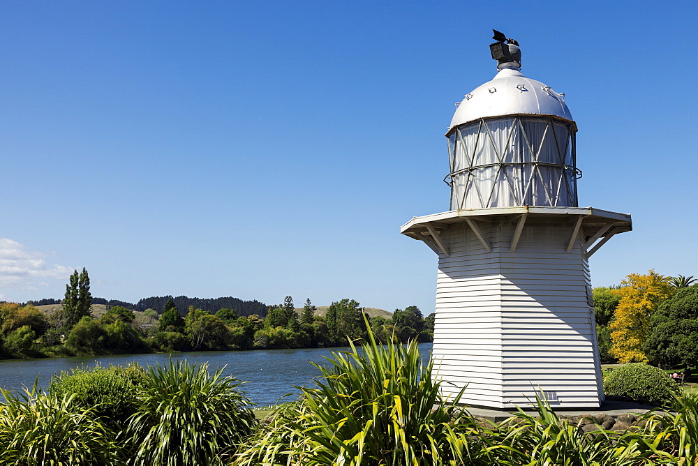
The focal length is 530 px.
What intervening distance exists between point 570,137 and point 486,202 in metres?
2.90

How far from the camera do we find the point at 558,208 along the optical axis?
1187 cm

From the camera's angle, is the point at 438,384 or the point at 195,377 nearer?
the point at 438,384

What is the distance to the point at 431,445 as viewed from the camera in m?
5.86

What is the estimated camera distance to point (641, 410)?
11.9 m

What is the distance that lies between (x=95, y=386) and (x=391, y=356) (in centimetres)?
660

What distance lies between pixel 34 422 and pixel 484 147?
11.0 metres

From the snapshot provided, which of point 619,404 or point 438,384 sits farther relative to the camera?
point 619,404

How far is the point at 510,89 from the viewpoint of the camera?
13.4m

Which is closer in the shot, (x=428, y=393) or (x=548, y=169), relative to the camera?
(x=428, y=393)

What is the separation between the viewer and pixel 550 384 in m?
12.0

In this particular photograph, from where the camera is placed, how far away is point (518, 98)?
13164 millimetres

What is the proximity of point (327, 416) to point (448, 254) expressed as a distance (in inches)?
313

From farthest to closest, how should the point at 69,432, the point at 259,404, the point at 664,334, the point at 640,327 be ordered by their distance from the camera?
the point at 640,327 → the point at 664,334 → the point at 259,404 → the point at 69,432

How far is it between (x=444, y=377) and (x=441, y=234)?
3667mm

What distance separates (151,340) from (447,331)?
208 ft

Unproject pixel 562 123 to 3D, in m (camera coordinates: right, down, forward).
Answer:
(5.38, -2.76, 13.36)

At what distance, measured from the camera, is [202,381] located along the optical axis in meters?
9.91

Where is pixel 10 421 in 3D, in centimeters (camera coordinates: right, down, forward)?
(-543, 303, 848)

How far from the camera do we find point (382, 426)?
6230 millimetres

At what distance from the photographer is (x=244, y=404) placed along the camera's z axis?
10148mm

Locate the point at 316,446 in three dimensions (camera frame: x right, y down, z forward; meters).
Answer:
(-0.39, 2.58, 6.37)

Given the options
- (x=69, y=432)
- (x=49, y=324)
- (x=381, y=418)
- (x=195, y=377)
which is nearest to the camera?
(x=381, y=418)
